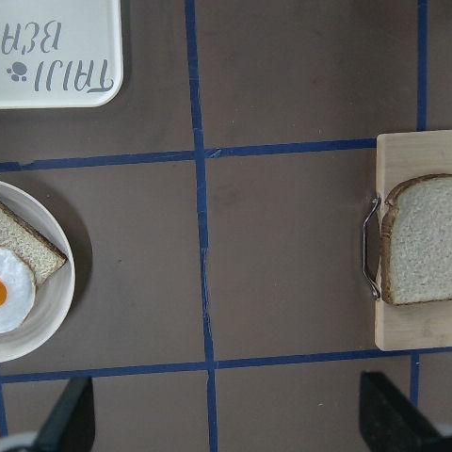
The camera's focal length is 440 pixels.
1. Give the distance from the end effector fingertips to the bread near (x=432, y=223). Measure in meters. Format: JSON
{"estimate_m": 0.381}
